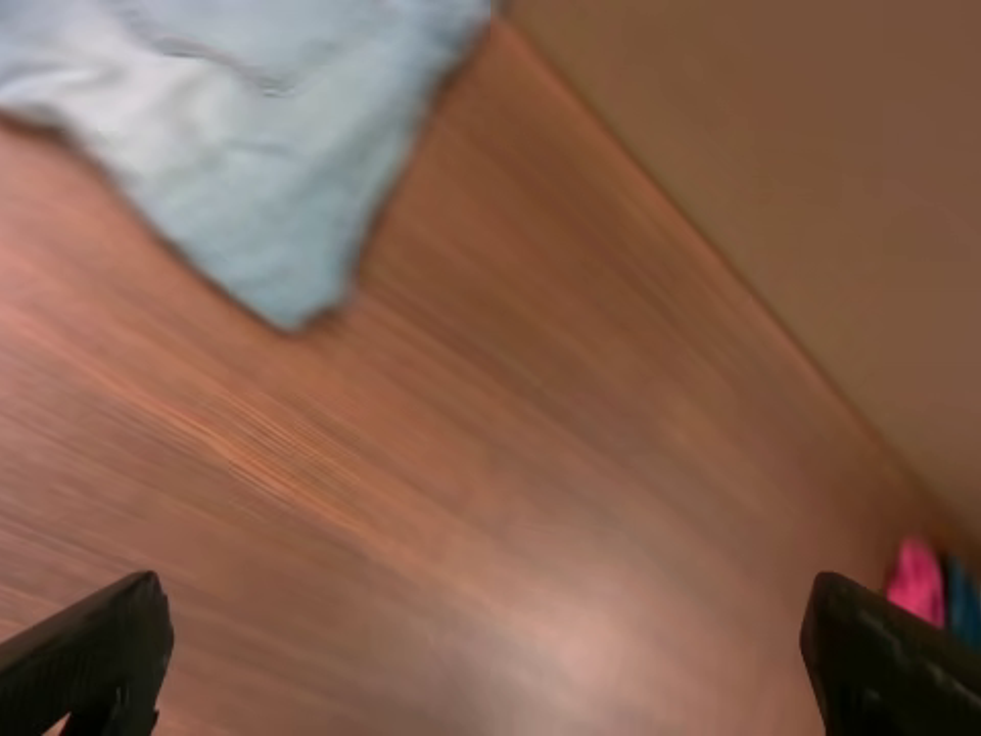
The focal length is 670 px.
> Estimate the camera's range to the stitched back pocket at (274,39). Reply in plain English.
I'd estimate 35.9 cm.
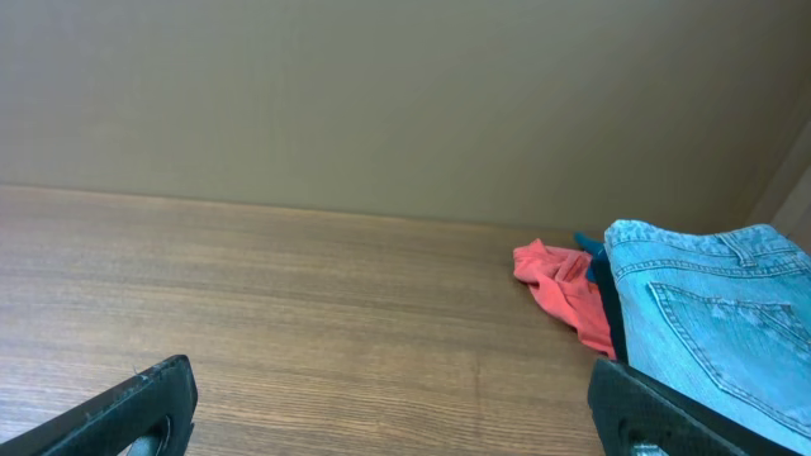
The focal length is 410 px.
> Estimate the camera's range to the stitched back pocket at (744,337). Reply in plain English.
I'd estimate 33.8 cm.
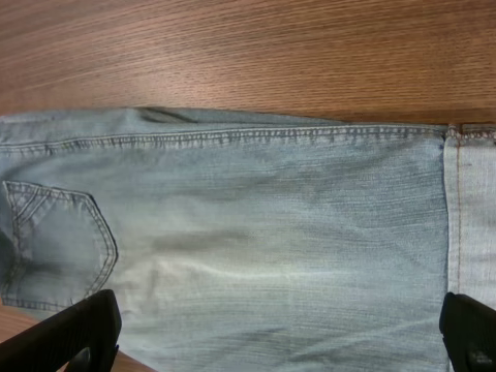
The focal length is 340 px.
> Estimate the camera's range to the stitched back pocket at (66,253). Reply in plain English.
I'd estimate 34.1 cm.
